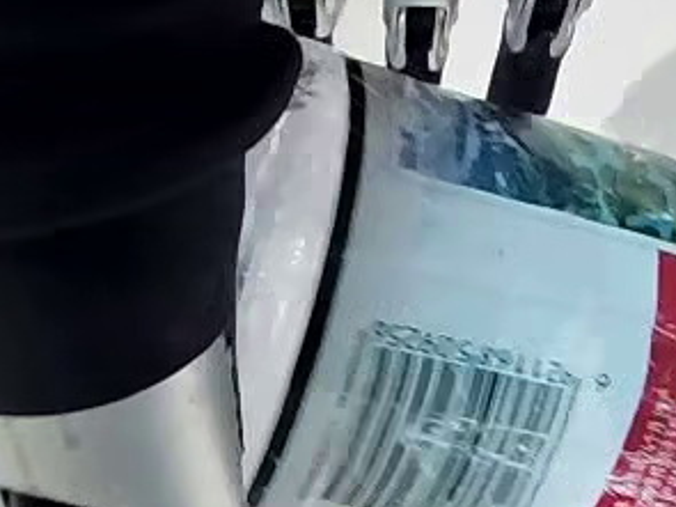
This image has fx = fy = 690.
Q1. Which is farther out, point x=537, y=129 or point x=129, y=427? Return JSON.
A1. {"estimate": "point x=537, y=129"}

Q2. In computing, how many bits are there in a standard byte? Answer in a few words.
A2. Eight bits

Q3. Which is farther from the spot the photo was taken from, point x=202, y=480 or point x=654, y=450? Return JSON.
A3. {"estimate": "point x=654, y=450"}

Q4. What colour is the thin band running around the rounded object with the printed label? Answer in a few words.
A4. Black

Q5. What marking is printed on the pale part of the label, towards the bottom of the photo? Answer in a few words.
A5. A striped barcode with digits

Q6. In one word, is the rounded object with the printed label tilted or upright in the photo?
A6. Tilted

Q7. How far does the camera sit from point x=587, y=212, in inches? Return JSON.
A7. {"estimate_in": 3.7}

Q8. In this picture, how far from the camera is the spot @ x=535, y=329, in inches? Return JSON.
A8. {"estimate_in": 3.5}

